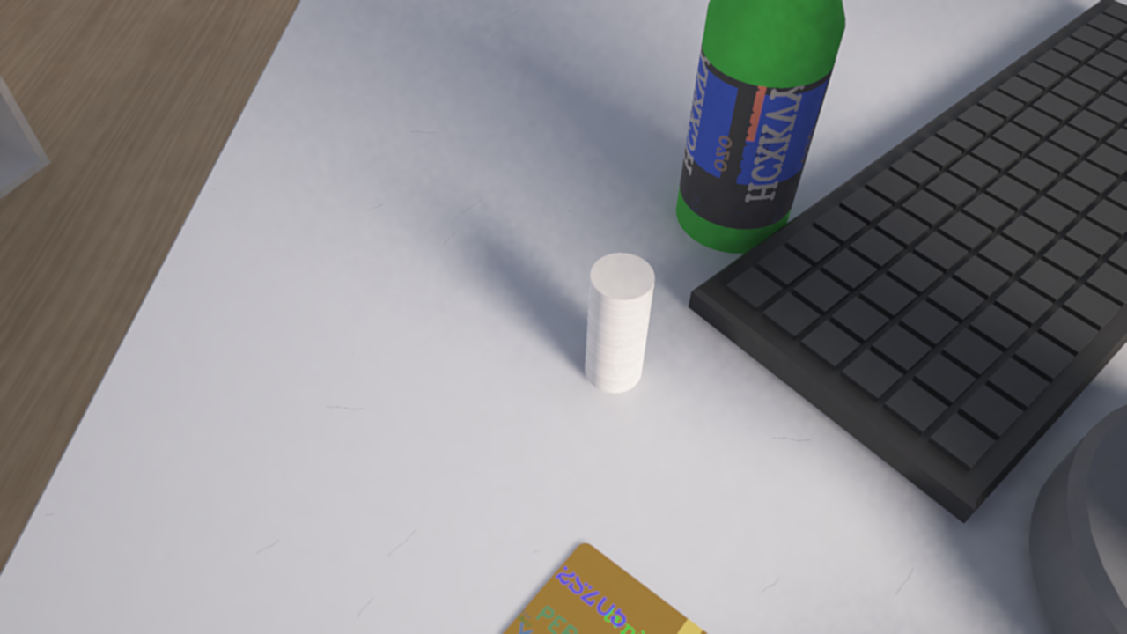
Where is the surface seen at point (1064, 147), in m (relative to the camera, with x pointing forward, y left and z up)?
(0.402, -0.239, 0.081)

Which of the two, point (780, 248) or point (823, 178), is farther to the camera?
point (823, 178)

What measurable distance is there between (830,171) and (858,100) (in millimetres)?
64

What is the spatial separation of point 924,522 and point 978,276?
0.112 metres

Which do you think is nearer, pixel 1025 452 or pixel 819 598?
pixel 819 598

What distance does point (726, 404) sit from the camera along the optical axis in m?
0.324

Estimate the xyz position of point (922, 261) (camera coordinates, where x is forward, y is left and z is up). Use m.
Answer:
(0.351, -0.149, 0.023)

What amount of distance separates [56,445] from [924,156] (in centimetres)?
119.4

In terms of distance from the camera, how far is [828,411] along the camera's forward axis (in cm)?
31.6

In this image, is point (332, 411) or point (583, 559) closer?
point (583, 559)

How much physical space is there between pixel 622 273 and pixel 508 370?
68 mm

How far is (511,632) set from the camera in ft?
0.873

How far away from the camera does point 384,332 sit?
0.344m

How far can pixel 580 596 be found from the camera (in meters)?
0.274

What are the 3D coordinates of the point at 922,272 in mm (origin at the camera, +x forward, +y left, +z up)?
(347, -148, 18)

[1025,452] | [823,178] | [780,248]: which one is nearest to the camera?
[1025,452]

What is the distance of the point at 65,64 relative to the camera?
5.758 ft

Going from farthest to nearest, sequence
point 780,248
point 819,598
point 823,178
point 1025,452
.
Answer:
point 823,178, point 780,248, point 1025,452, point 819,598

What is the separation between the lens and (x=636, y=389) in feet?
1.076

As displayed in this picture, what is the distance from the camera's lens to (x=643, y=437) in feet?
1.030

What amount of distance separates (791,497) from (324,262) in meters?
0.217

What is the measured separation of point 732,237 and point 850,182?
0.216ft

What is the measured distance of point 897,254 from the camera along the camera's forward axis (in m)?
0.356
